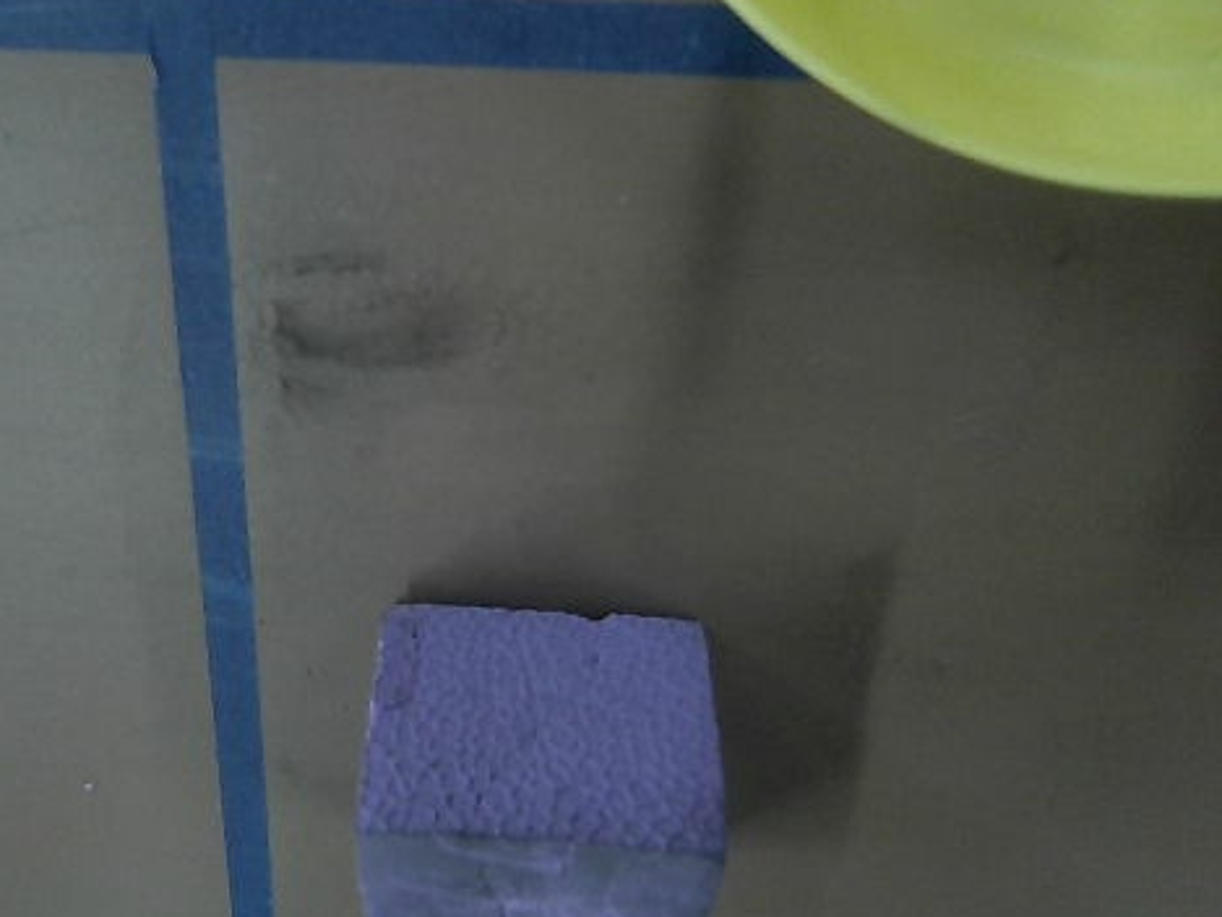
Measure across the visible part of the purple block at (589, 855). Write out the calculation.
True size ≈ 5.4 cm
Edges: (358, 838), (722, 866)
Apparent size = sqrt((722 - 358)^2 + (866 - 838)^2) = 365 px
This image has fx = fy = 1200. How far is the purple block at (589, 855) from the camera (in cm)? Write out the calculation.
Depth = focal length * true size / apparent size = 1200 * 5.4 / 365 = 17.8 cm
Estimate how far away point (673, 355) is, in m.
0.198
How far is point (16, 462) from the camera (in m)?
0.224
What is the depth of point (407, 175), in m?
0.188
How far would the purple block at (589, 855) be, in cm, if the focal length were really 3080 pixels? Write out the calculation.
Depth = focal length * true size / apparent size = 3080 * 5.4 / 365 = 45.6 cm
